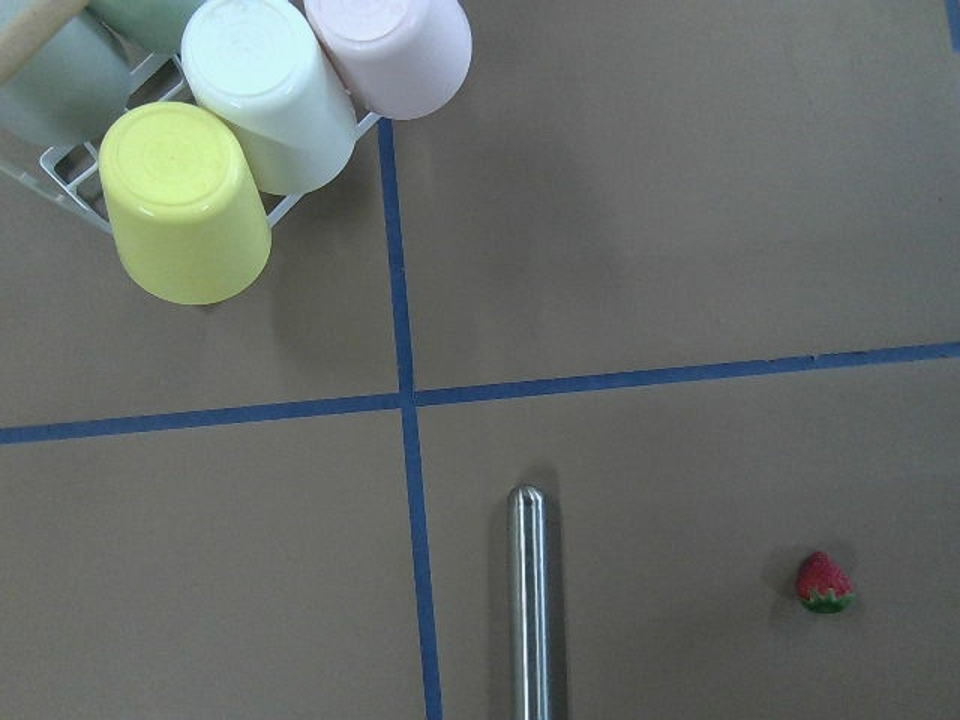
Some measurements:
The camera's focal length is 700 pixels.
What is the true length of the yellow tumbler at (188,218), not its size in pixels? 9.8 cm
Judging by the image, how wide do you think the yellow tumbler at (188,218) is? 6.3 cm
Pick the farther one: the yellow tumbler at (188,218) or the strawberry at (825,588). The strawberry
